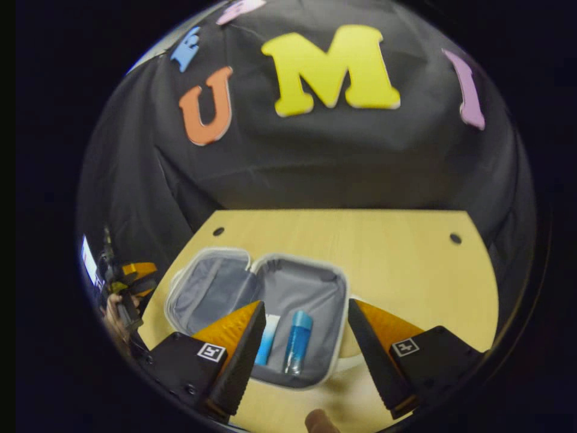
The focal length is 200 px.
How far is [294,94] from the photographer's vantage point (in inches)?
18.17

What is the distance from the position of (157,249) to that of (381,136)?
97.2cm

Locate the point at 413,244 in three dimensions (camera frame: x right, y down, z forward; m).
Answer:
(0.317, 0.073, 0.424)

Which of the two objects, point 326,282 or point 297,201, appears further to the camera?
point 297,201

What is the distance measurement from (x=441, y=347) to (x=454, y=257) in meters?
0.45

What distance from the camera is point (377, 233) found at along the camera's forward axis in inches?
19.30

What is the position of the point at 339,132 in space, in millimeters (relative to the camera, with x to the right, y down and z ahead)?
(141, -279, 508)

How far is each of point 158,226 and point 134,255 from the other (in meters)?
0.19

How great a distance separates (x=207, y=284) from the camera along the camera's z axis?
0.40m

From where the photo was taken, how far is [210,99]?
505 mm

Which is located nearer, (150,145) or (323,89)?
(323,89)

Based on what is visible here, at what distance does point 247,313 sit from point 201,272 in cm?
39.2

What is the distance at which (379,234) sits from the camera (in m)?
0.48

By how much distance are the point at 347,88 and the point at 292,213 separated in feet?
1.58

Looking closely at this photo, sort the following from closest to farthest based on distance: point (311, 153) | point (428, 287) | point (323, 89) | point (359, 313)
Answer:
point (359, 313) → point (428, 287) → point (323, 89) → point (311, 153)

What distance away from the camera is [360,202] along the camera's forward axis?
62.8 cm

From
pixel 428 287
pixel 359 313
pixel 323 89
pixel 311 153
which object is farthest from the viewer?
pixel 311 153

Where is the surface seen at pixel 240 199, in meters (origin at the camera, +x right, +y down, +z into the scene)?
(-0.180, -0.073, 0.723)

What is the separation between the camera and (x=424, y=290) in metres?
0.31

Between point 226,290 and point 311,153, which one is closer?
point 226,290

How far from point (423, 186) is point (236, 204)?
672 millimetres

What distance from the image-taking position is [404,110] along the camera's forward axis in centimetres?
41.4

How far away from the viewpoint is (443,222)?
0.45m
